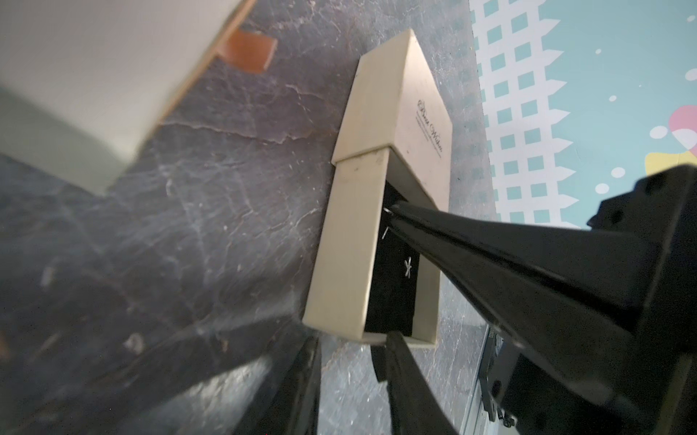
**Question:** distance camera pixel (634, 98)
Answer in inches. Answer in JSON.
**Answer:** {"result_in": 18.5}

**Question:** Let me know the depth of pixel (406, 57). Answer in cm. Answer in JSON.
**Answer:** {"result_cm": 12.8}

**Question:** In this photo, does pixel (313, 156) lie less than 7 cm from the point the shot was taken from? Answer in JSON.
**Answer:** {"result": false}

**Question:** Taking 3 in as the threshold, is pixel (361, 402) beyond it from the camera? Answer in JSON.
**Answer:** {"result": true}

